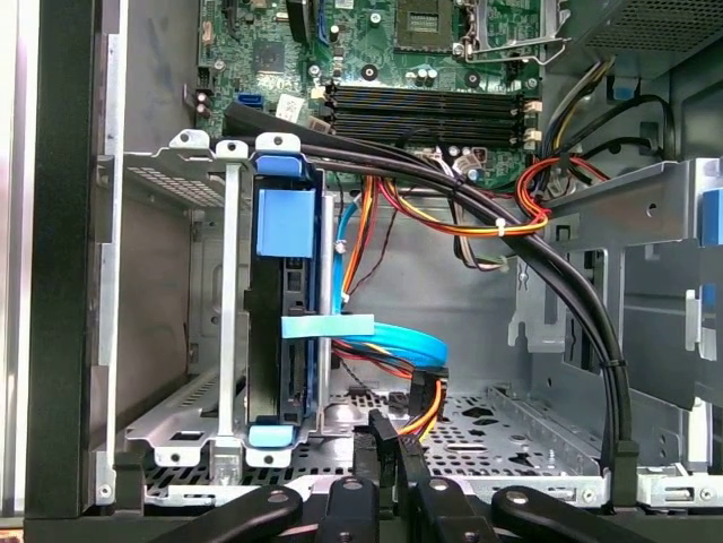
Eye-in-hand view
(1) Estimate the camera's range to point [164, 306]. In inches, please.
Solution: 10.7
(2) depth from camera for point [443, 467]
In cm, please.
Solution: 20.3
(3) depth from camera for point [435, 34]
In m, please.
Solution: 0.319
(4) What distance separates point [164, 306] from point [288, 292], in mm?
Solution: 129
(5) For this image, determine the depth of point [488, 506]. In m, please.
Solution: 0.112
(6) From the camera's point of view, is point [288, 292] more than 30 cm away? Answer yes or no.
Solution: No
